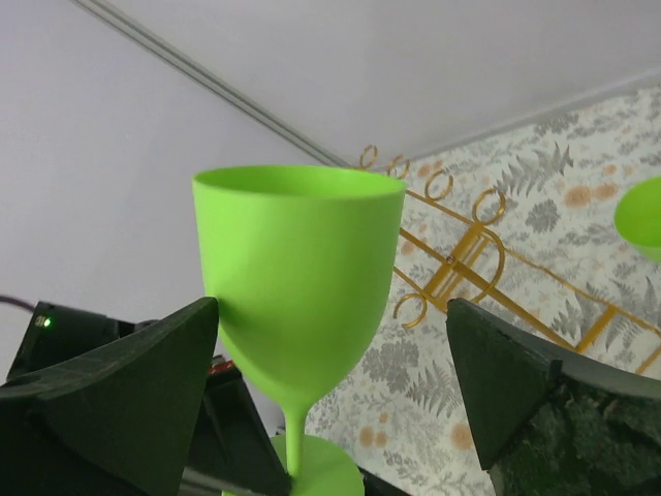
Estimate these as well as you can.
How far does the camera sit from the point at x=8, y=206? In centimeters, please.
about 73.2cm
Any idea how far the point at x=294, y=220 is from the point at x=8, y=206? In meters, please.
about 0.848m
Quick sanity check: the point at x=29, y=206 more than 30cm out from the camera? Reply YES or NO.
YES
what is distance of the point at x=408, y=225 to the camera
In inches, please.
about 37.1in
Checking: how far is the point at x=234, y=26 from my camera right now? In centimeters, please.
about 78.6cm
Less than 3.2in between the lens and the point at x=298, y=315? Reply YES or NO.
NO
